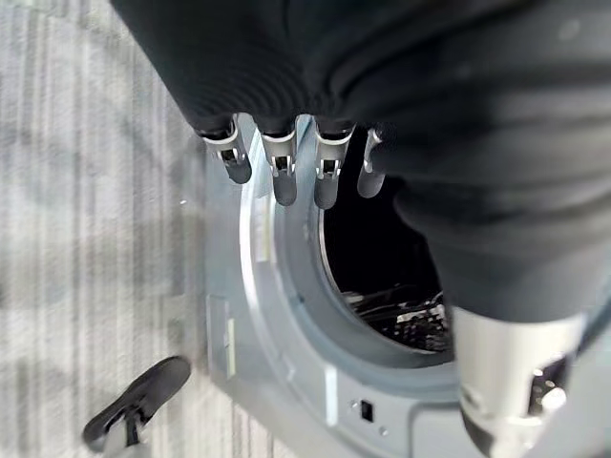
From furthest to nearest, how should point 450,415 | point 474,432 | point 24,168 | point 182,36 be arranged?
point 24,168, point 450,415, point 474,432, point 182,36

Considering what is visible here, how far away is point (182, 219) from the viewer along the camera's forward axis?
0.558 metres

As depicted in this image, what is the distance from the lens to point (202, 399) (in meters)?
0.576

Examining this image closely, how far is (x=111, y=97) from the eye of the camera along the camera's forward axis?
49.4 centimetres

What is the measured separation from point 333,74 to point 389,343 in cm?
26.4

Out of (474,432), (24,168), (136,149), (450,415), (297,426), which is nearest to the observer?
(474,432)

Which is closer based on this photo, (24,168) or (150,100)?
(24,168)

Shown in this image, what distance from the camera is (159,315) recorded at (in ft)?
1.749

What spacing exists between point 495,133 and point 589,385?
0.632 ft

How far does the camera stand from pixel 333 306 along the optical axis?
0.340 meters

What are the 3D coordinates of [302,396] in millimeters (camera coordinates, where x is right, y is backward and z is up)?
(-11, -349, -173)

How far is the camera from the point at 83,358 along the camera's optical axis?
0.469 m

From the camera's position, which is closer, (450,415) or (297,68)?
(297,68)

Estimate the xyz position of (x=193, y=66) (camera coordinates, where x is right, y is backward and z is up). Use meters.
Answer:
(-0.027, -0.069, 0.042)

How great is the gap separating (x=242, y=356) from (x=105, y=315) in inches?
9.33

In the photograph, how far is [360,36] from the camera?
0.166 feet

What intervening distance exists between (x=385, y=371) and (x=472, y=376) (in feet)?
0.682

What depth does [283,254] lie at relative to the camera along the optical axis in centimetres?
38.5

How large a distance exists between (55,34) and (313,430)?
0.672m

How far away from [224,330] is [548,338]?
49.3 centimetres

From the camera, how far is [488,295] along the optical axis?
0.065m

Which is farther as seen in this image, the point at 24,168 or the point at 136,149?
the point at 136,149

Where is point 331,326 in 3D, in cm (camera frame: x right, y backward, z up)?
(2.2, -32.9, -8.7)
